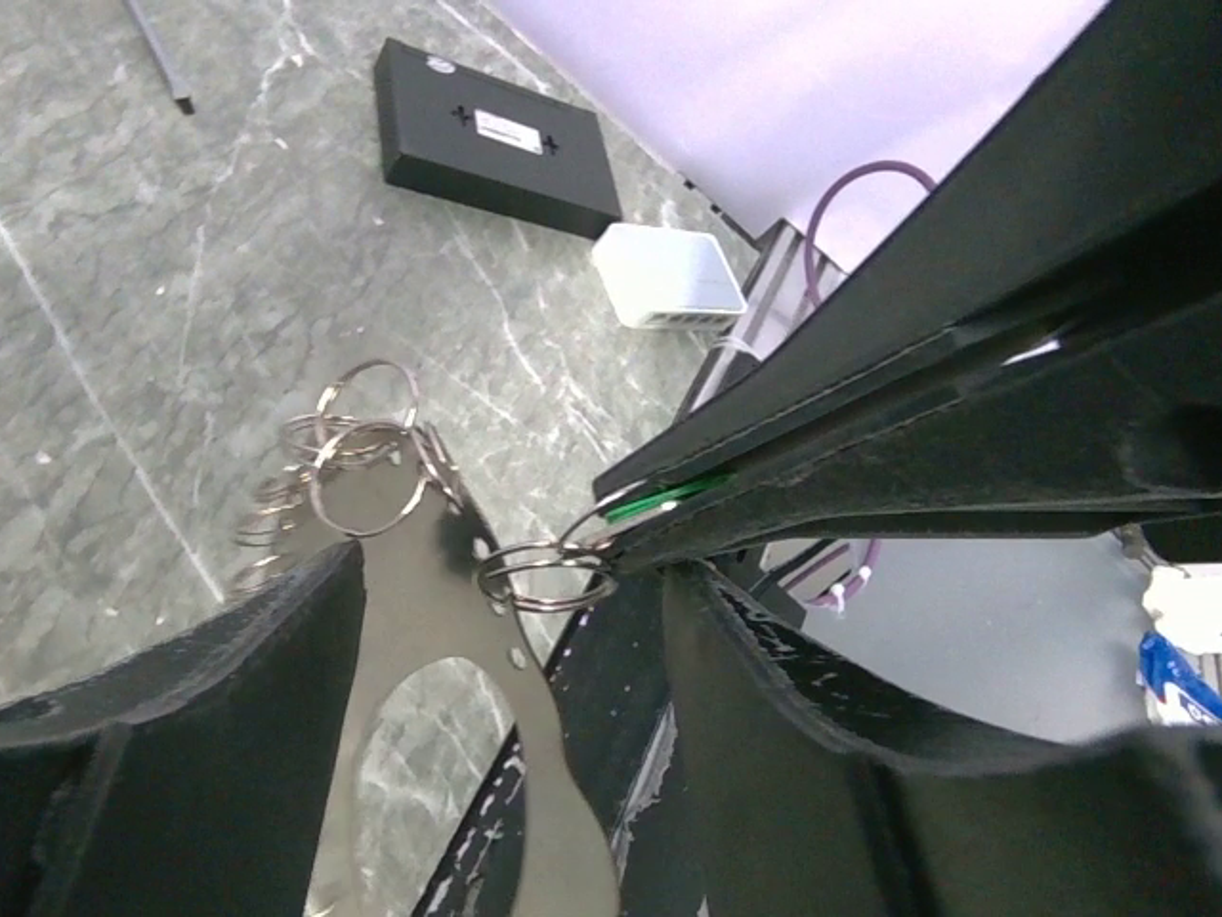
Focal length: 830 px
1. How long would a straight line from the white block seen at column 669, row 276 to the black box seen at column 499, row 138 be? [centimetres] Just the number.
14.2
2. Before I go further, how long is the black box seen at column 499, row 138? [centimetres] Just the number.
16.2
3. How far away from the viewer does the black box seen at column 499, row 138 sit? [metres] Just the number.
0.519
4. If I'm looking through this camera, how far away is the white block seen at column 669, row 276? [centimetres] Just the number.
55.4
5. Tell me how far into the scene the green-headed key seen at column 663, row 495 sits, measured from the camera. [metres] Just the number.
0.119
